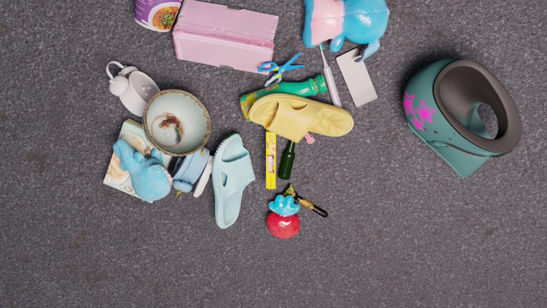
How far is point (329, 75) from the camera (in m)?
0.95
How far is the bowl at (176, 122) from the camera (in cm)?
92.9
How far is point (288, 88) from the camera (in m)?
0.92
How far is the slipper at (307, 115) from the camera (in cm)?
92.8
